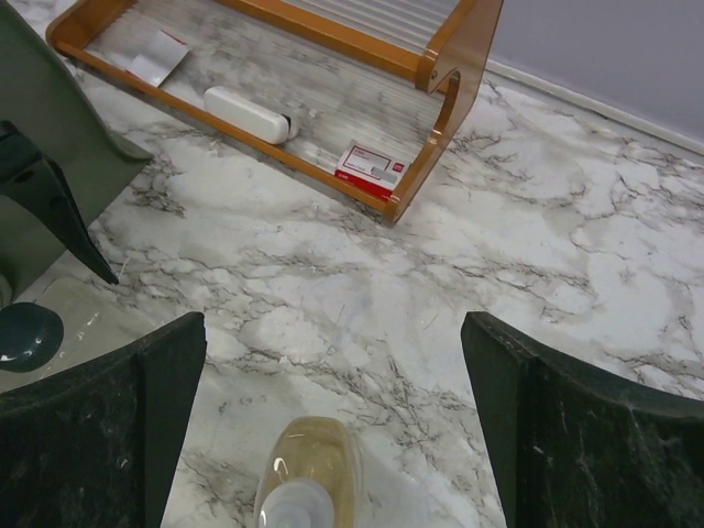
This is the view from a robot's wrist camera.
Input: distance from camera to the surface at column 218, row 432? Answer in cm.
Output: 36.7 cm
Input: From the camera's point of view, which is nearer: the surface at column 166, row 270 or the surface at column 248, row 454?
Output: the surface at column 248, row 454
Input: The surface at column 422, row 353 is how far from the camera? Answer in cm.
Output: 38.5 cm
